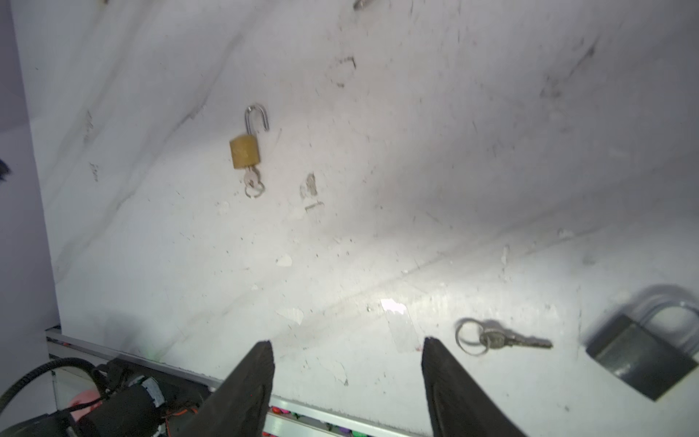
> Which way, right or left, should a helper shove the dark grey padlock at (630, 351), as seen by the camera, so the gap between it and the gripper shrinks?
left
> From the camera's view, which of the two is not the leftmost: the dark grey padlock at (630, 351) or the small silver key at (493, 339)?
the dark grey padlock
